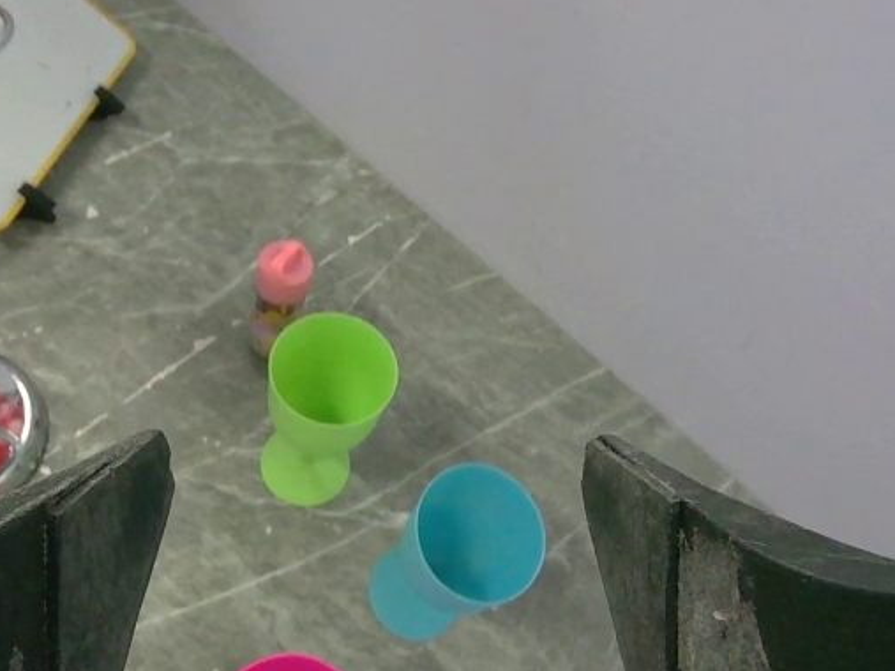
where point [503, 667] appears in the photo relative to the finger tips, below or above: below
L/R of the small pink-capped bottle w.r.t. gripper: left
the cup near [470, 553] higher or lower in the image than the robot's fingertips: lower
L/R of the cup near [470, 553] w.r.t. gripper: right
